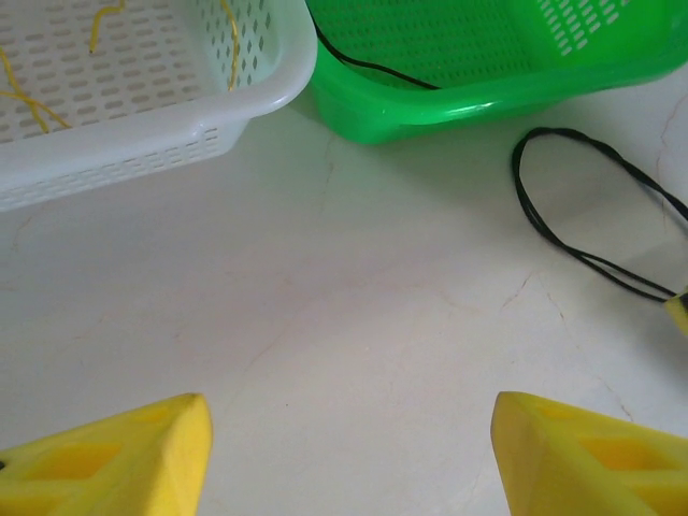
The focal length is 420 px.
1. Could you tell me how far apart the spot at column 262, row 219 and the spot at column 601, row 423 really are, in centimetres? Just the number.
22.2
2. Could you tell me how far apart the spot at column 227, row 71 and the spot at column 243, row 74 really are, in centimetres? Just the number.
2.7
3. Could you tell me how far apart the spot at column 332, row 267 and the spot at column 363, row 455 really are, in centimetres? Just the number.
11.3
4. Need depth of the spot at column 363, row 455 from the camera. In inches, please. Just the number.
9.6
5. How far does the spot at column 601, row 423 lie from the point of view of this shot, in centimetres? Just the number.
7.5
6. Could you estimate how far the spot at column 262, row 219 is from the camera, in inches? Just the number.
10.5
